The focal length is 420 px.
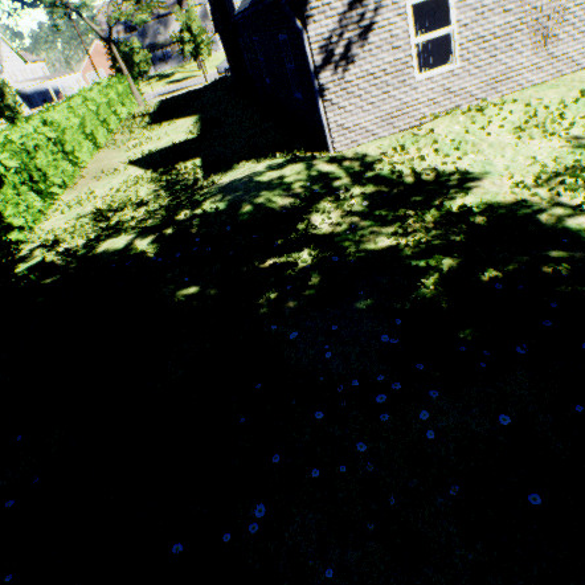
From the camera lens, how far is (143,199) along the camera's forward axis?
1069 cm

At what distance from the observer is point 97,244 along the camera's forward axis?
28.7ft

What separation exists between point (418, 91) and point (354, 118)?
1.57 metres

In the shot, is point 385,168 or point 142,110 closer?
point 385,168

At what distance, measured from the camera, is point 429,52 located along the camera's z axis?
349 inches

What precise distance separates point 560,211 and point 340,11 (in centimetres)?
566

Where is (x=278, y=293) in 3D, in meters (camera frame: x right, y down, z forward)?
(-0.19, -0.05, 5.69)

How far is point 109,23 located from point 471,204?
3341cm

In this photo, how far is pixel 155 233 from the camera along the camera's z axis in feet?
26.7

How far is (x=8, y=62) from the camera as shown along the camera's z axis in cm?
5803

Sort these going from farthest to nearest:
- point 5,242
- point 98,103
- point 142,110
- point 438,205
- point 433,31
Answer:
1. point 142,110
2. point 98,103
3. point 5,242
4. point 433,31
5. point 438,205

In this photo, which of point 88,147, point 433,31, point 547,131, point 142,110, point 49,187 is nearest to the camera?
point 547,131

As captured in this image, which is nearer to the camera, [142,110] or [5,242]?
[5,242]

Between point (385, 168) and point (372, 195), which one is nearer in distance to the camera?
point (372, 195)

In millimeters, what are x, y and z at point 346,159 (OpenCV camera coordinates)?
(1071, -2732, 8244)

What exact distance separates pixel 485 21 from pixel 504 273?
272 inches

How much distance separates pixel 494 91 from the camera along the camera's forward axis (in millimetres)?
9342

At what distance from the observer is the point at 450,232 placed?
226 inches

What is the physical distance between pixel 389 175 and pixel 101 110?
21.3 metres

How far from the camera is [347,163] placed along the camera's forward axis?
8117 millimetres

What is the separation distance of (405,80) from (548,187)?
435cm

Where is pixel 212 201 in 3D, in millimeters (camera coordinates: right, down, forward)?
(-1577, -1848, 8127)

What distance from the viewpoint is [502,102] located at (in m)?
8.59
